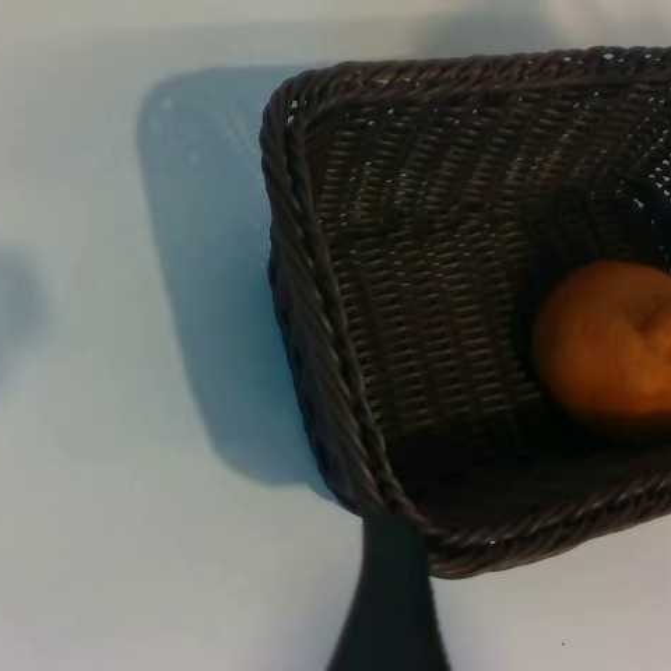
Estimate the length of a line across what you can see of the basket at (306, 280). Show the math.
Physical size: about 22.2 cm
Edges: (486, 58), (516, 565)
Apparent size = sqrt((516 - 486)^2 + (565 - 58)^2) = 508 px
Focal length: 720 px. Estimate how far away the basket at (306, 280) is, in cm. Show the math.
Depth = focal length * physical size / apparent size = 720 * 22.2 / 508 = 31.5 cm
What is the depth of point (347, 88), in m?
0.314
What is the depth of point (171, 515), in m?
0.351
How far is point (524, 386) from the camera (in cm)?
40.0
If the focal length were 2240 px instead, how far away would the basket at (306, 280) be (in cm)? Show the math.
Depth = focal length * physical size / apparent size = 2240 * 22.2 / 508 = 97.9 cm
